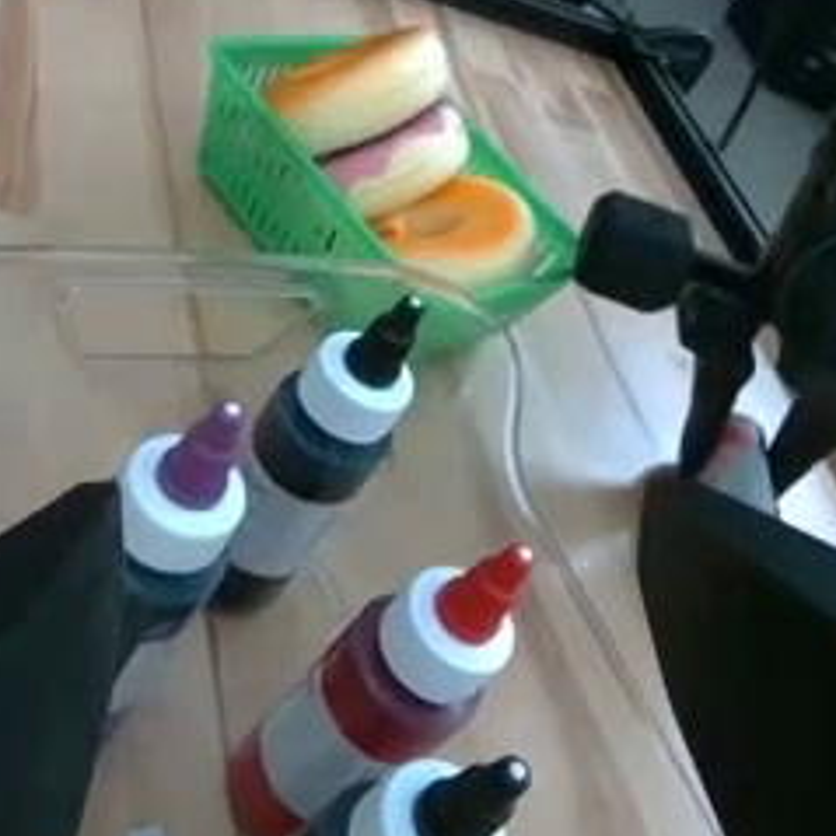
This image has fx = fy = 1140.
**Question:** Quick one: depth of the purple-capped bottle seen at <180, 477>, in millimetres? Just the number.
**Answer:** 237

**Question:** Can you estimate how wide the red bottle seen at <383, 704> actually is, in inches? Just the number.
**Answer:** 1.3

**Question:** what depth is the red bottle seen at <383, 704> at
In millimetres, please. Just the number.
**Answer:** 254

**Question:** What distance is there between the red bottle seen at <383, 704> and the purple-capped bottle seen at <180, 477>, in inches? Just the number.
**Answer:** 2.8

